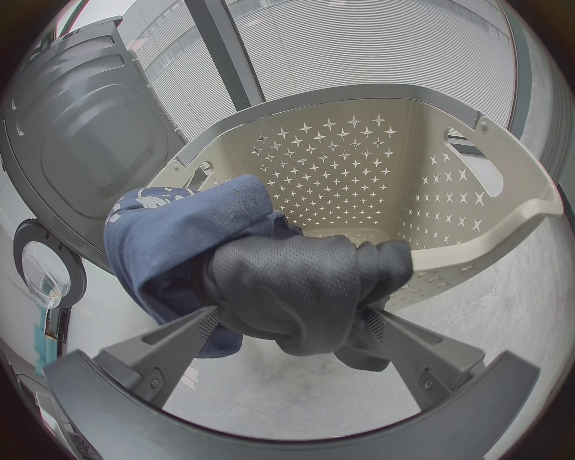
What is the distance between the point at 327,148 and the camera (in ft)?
0.828

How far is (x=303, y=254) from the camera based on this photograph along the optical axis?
0.071 m

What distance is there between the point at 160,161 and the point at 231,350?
0.428 m

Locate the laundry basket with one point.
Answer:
(479, 233)

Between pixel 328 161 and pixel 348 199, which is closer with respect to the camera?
pixel 328 161

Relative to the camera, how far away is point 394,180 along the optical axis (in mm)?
260

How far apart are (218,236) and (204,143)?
222 millimetres

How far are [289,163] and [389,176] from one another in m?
0.198

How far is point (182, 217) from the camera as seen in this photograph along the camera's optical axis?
0.074 metres

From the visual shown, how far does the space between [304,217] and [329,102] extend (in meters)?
0.278

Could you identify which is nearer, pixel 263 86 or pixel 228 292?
pixel 228 292

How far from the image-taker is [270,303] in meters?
0.073

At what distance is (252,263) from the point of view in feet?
0.237

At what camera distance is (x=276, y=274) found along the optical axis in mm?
69

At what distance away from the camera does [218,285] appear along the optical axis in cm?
7.7

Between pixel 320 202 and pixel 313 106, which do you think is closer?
pixel 313 106

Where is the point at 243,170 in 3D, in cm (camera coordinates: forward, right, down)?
(29.4, -8.8, -11.8)

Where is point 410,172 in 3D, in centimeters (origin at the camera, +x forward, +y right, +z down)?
(22.3, 21.8, -10.1)
